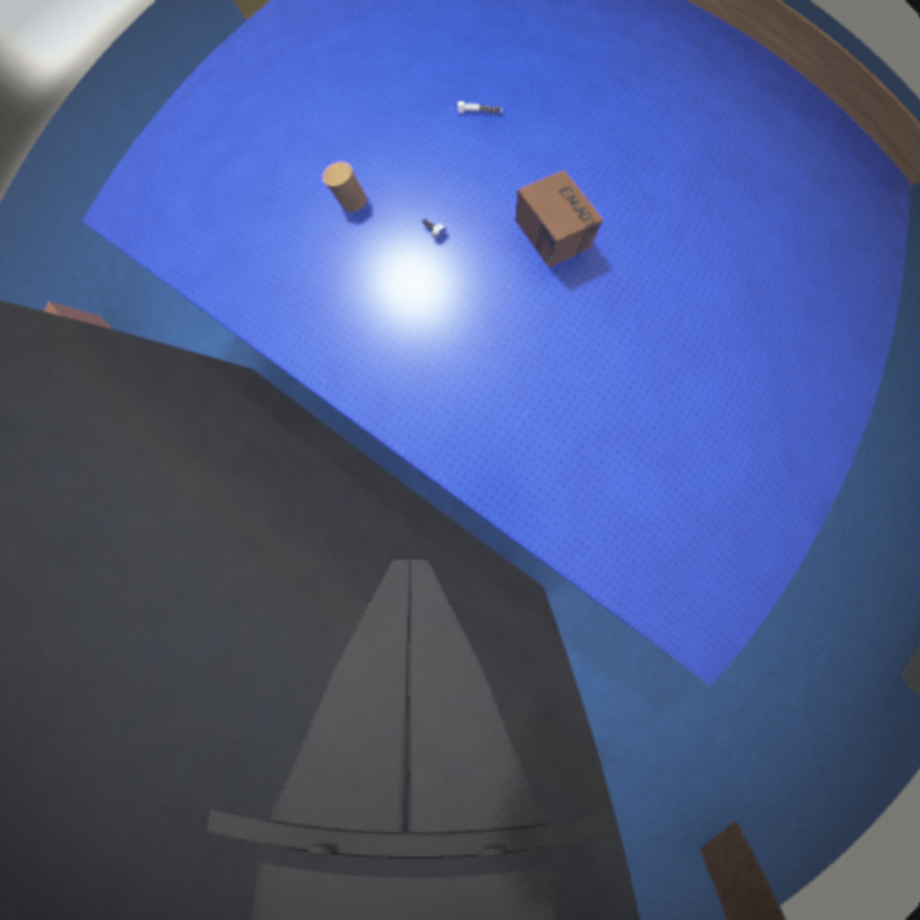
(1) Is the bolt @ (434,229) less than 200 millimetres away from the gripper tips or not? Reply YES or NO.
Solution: NO.
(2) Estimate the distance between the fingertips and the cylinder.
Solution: Roughly 434 millimetres.
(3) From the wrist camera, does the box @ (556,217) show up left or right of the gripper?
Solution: Right.
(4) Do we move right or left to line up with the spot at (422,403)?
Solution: Right.
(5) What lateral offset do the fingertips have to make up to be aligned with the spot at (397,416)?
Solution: 13 millimetres left.
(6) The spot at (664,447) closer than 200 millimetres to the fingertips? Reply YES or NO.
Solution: NO.
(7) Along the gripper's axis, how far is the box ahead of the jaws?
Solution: Roughly 328 millimetres.
